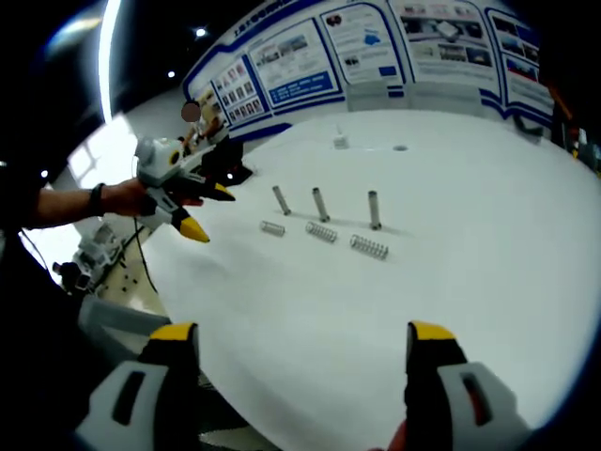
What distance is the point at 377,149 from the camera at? Estimated at 463 millimetres.
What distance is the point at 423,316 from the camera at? Estimated at 158 millimetres.
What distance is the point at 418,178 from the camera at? Estimated at 321 millimetres.
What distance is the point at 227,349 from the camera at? Estimated at 197 millimetres.
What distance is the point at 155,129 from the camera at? Estimated at 2896 millimetres.
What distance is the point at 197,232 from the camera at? Estimated at 249 millimetres.
